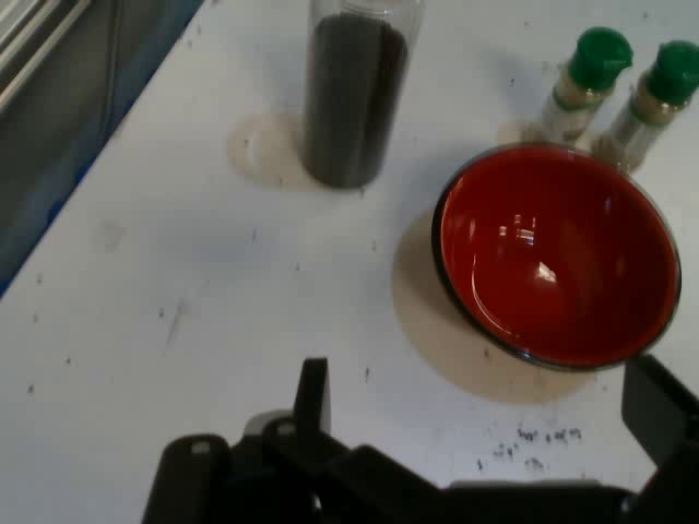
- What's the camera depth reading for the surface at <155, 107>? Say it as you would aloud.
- fifty centimetres
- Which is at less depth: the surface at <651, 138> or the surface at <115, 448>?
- the surface at <115, 448>
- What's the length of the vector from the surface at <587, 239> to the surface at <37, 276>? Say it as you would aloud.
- thirty-seven centimetres
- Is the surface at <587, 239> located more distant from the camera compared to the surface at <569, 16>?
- no
